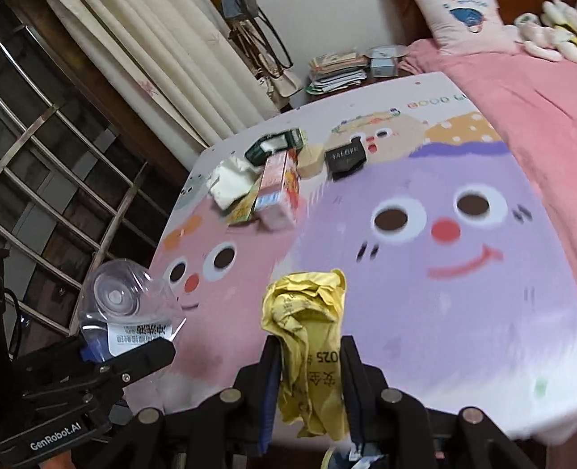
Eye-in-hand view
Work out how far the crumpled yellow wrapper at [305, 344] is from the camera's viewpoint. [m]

0.100 m.

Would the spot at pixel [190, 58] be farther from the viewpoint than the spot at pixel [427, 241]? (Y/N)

Y.

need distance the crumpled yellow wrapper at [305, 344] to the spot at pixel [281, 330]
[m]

0.011 m.

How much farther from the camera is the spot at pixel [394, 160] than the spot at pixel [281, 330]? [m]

0.257 m.

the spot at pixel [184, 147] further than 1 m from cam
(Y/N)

N.

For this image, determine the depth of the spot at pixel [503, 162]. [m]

0.267 m.

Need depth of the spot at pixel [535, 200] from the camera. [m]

0.217 m.

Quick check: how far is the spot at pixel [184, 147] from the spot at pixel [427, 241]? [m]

0.725 m.

